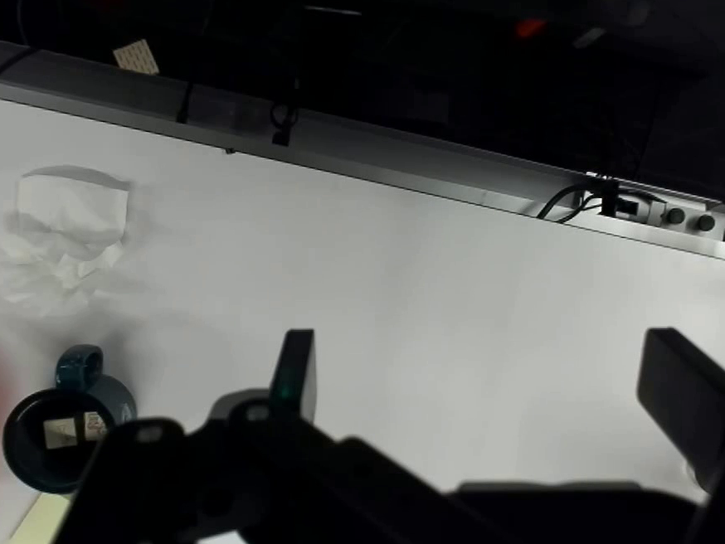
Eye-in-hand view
- From this photo, how wide is the white paper towel seen at (60, 241)? Answer in a sentence.
- I'd put it at 11.6 cm.
- Guess how far the white paper towel seen at (60, 241) is from the lens. Answer in a sentence.
- It's roughly 64.7 cm from the lens.
